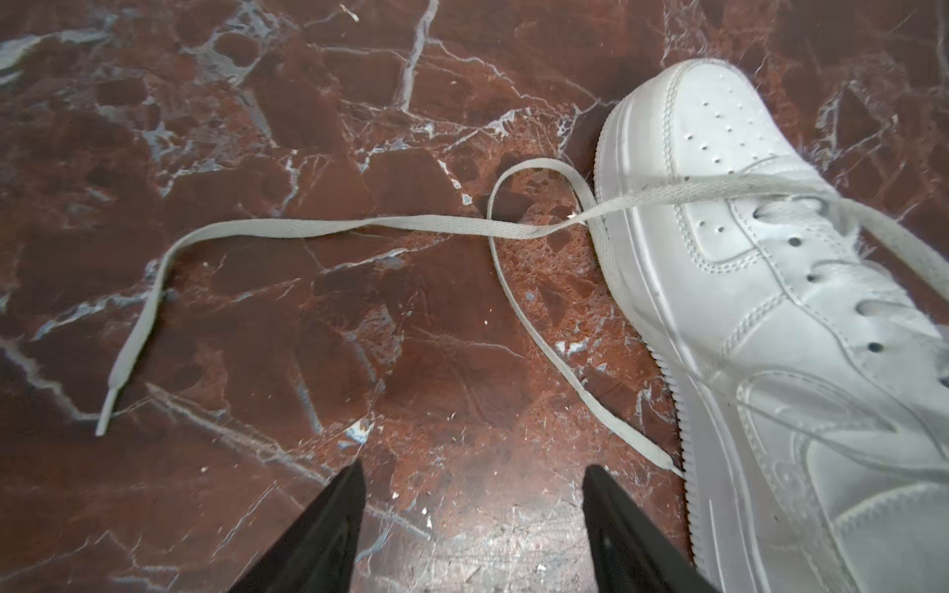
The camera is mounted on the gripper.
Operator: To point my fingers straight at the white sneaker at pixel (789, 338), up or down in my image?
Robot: Up
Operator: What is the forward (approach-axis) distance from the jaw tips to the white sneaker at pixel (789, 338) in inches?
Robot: 1.4 inches
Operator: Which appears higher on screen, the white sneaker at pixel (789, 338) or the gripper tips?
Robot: The white sneaker at pixel (789, 338)
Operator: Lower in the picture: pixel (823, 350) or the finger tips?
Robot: The finger tips
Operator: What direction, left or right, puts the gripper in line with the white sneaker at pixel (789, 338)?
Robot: Right
